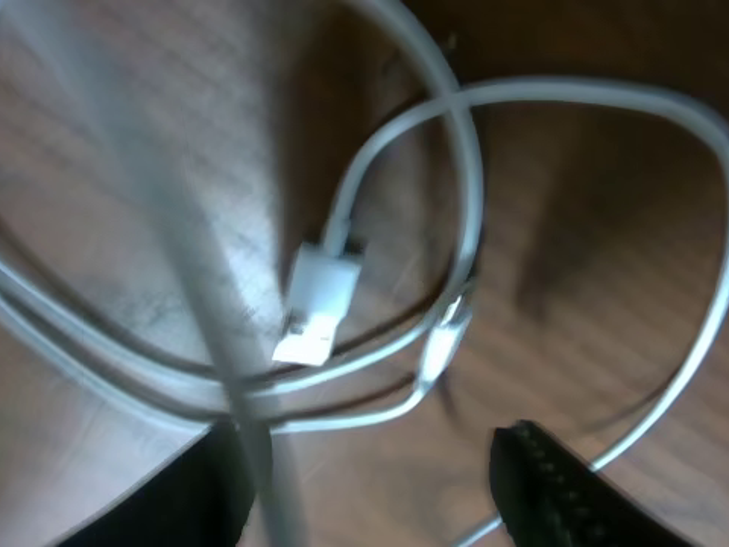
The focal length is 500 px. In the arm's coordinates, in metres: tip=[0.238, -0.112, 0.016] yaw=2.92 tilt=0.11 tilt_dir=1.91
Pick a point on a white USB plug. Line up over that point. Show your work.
White USB plug: pixel (322, 281)
Where the gripper would land: (368, 354)
Offset right in the image ≈ -0.010 m
Offset up in the image ≈ 0.021 m
Image right, in the arm's axes = (cos(yaw), sin(yaw)) = (cos(2.92), sin(2.92)) = (-0.976, 0.220)
Image up, in the arm's axes = (-sin(yaw), cos(yaw)) = (-0.220, -0.976)
Move = offset right × image right + offset up × image up = -0.010 × (-0.976, 0.220) + 0.021 × (-0.220, -0.976) = (0.005, -0.023) m
New position = tip + move = (0.238, -0.112) + (0.005, -0.023) = (0.243, -0.135) m
Distance to move = √(0.005² + (-0.023)²) = 0.024 m
Lined up to begin with (within 0.02 m)? 0.024 ≥ 0.02, so no
